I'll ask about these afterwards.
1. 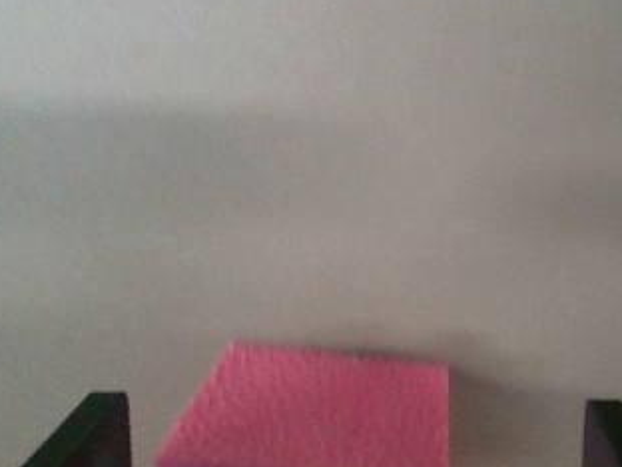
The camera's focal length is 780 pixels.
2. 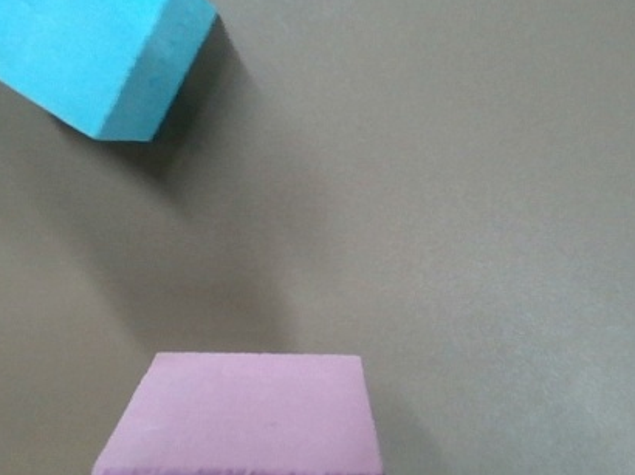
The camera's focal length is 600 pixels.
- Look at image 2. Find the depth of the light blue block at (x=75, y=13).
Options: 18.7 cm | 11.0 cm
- 18.7 cm
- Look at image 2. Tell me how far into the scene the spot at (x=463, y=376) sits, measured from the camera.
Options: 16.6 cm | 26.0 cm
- 26.0 cm
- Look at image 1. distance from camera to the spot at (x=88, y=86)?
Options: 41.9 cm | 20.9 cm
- 20.9 cm
